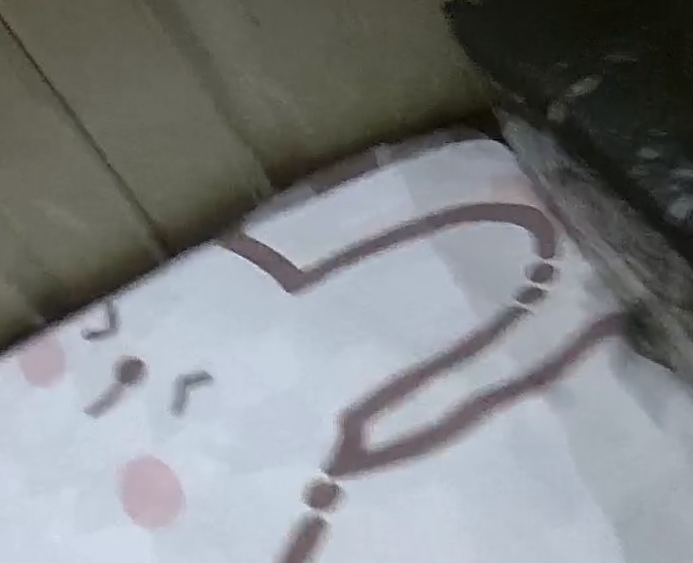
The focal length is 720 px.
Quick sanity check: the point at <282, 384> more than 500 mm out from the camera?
No
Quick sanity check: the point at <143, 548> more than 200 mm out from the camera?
Yes
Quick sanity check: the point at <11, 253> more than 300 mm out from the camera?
Yes
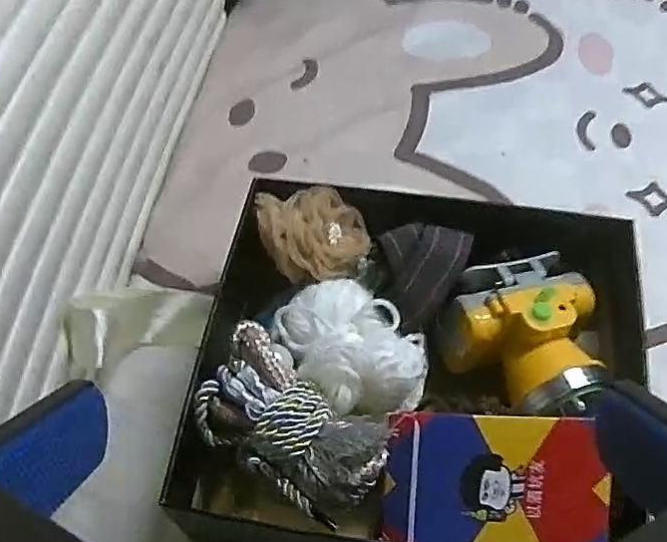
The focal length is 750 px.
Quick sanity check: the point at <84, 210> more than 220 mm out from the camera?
Yes
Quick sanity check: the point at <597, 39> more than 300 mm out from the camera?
Yes
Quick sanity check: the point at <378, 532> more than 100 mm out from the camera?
Yes
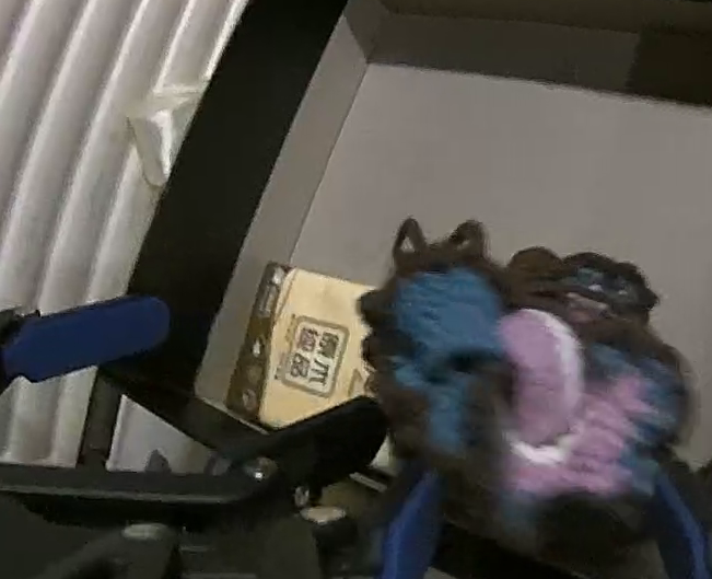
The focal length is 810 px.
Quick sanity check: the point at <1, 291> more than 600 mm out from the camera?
No
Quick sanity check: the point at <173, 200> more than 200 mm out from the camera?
Yes
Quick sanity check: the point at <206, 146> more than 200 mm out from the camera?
Yes
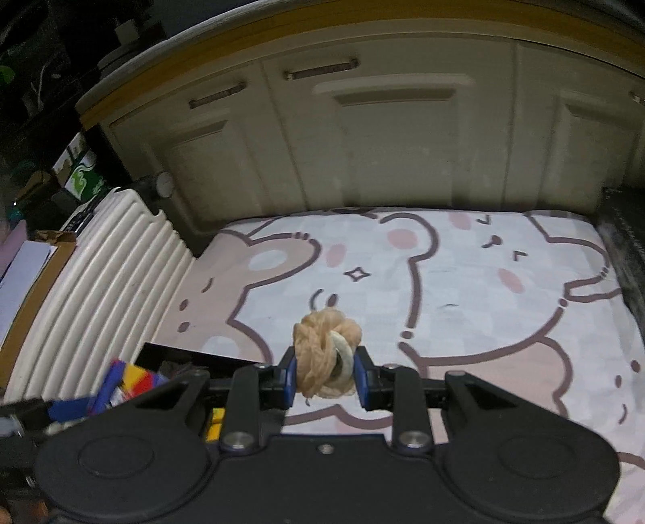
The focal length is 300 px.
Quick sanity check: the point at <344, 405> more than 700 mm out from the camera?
No
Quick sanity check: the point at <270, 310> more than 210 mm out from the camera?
Yes
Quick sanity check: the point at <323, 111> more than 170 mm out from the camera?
Yes
